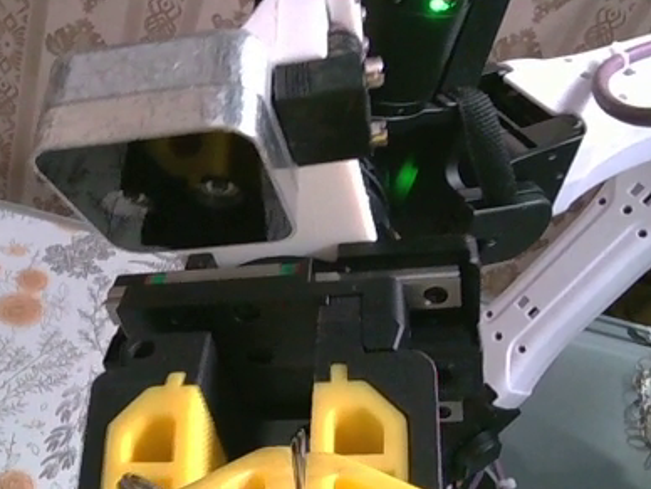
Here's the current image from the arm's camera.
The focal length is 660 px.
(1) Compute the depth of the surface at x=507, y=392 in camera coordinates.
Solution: 0.463 m.
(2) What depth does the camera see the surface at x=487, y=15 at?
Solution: 0.212 m.
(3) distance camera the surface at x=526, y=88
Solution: 0.296 m.
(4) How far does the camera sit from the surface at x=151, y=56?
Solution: 0.113 m.
